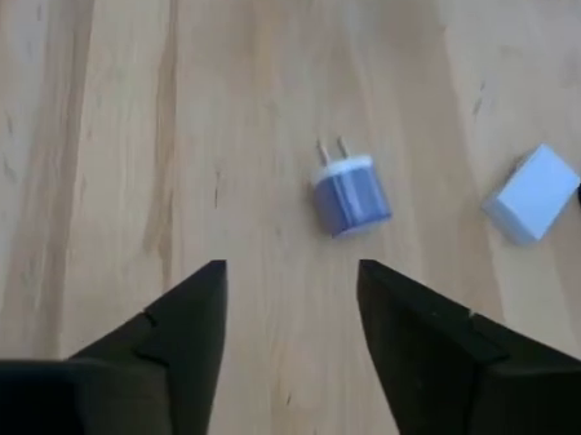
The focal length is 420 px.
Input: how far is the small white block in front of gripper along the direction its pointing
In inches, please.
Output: Roughly 5.3 in.
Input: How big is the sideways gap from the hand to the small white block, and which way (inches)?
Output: Right 5.9 in.
